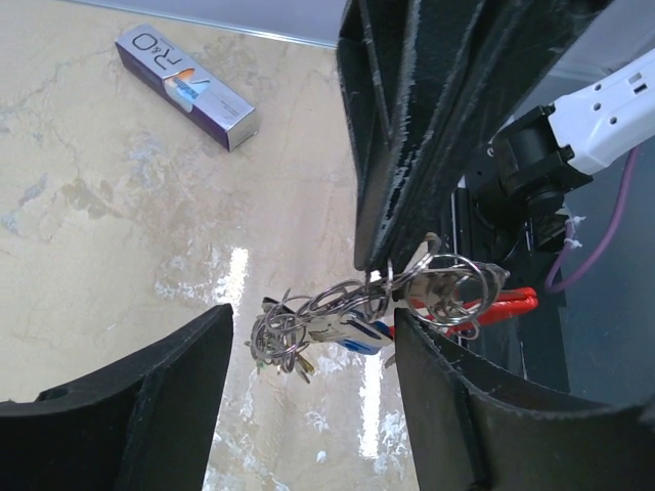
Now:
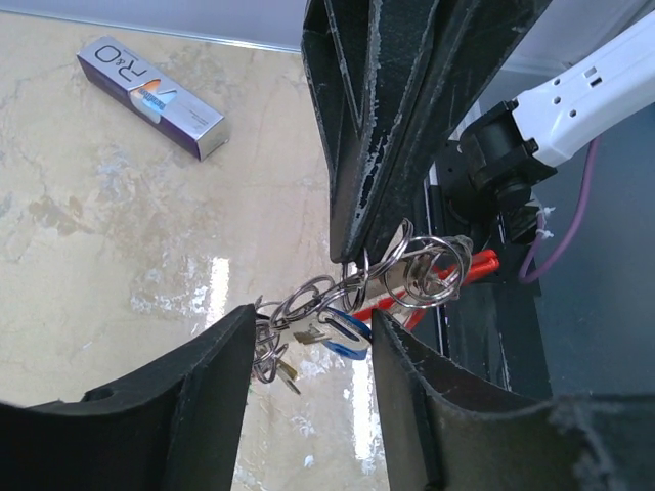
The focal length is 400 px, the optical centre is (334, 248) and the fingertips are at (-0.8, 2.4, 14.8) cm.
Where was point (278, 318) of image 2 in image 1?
[304, 313]
